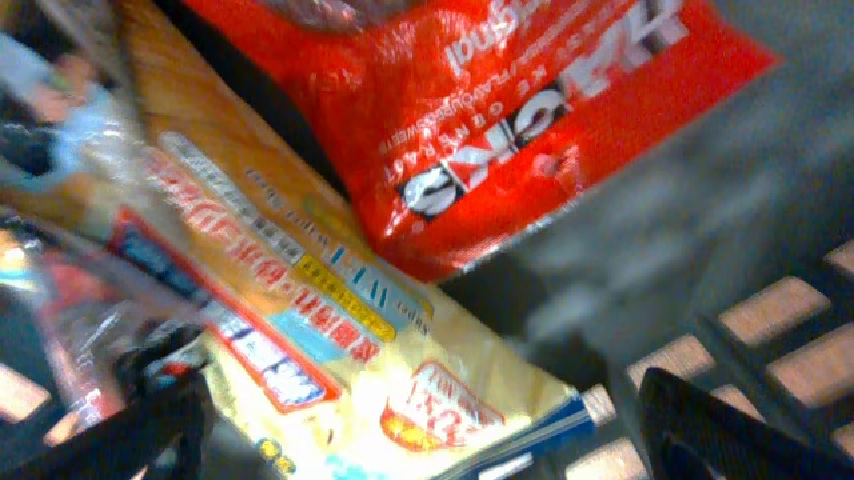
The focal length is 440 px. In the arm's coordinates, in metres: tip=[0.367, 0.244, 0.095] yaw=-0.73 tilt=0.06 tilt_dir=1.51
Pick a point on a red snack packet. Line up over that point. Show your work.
Red snack packet: at (482, 104)
Going straight down, the gripper lands at: (431, 279)
Offset right in the image ≈ 0.013 m
Offset up in the image ≈ 0.057 m
Image right, in the arm's axes = (cos(yaw), sin(yaw)) = (cos(-0.73), sin(-0.73)) = (0.745, -0.667)
Image up, in the arm's axes = (-sin(yaw), cos(yaw)) = (0.667, 0.745)
Move = offset right · image right + offset up · image up = 0.013 · (0.745, -0.667) + 0.057 · (0.667, 0.745) = (0.048, 0.034) m
Target = tip + move = (0.367, 0.244) + (0.048, 0.034) = (0.415, 0.278) m
Distance to move = √(0.048² + 0.034²) = 0.059 m
Lined up already (within 0.02 m)? 0.059 ≥ 0.02, so no
